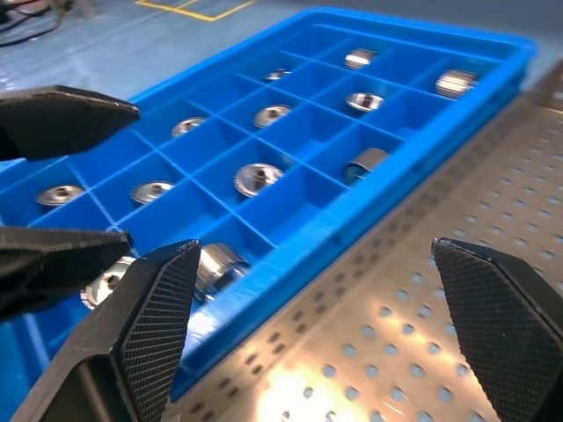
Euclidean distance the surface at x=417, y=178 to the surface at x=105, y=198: 24 centimeters
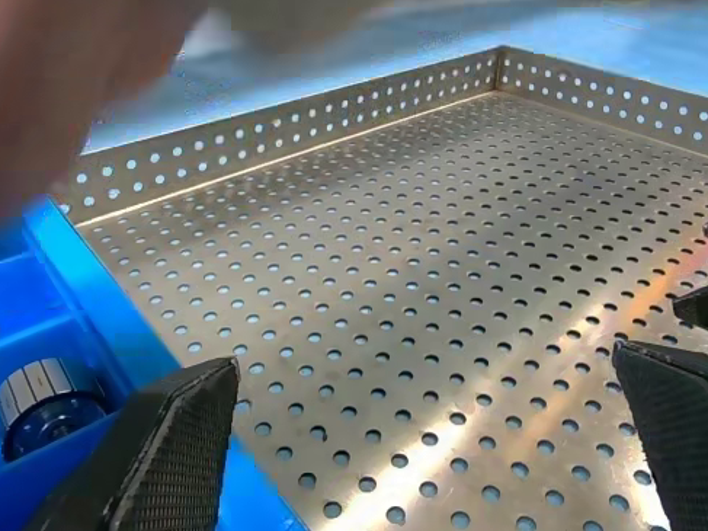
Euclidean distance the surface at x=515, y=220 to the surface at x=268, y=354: 18 centimeters
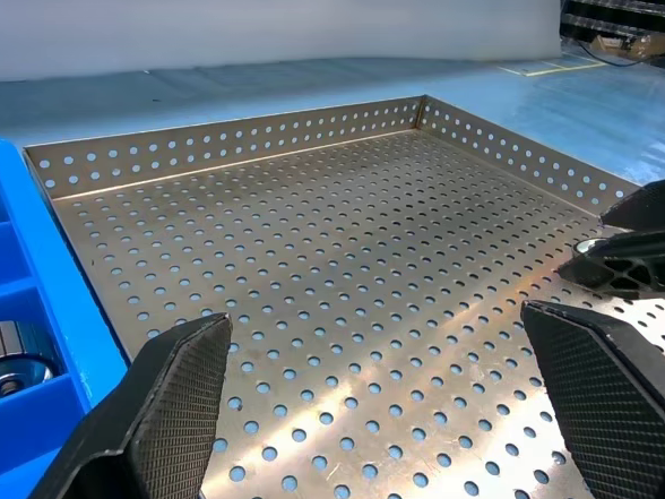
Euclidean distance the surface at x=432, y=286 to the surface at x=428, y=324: 4 centimeters
